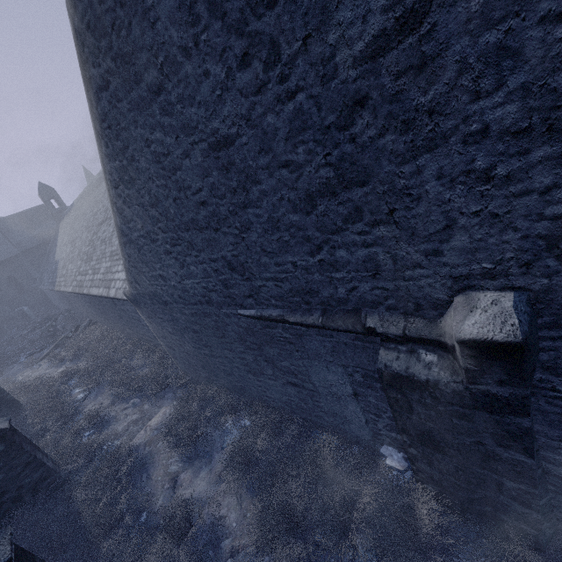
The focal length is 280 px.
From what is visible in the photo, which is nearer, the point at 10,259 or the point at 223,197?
the point at 223,197

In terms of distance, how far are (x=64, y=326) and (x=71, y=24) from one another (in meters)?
22.6

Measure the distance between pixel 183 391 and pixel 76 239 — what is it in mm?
18532

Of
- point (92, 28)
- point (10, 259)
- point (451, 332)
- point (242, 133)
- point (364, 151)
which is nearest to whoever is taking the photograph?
point (364, 151)

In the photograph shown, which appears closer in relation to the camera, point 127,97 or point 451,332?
point 451,332

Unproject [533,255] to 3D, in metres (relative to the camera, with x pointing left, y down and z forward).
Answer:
(-1.58, -0.16, 1.76)

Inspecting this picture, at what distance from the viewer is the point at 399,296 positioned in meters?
2.63

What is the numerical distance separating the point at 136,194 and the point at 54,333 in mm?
21282

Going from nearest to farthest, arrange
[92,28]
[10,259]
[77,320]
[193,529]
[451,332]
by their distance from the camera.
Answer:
1. [451,332]
2. [92,28]
3. [193,529]
4. [77,320]
5. [10,259]

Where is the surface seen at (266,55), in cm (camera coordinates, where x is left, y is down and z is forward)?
(11, -174, 218)

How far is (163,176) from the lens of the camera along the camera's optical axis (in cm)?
376

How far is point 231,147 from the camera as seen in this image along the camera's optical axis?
9.41 ft

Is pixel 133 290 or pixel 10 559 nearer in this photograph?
pixel 10 559

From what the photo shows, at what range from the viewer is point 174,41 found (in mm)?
2582

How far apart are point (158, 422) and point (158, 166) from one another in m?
6.60

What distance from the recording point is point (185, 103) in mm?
2889

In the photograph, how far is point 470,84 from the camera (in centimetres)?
153

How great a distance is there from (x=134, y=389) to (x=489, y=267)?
10287 millimetres

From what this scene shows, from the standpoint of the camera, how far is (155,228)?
4.65m

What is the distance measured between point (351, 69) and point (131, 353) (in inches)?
501

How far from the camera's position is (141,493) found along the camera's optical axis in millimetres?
5699

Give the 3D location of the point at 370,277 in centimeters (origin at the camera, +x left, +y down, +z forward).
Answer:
(-86, -4, 273)

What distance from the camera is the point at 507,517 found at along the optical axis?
3004mm
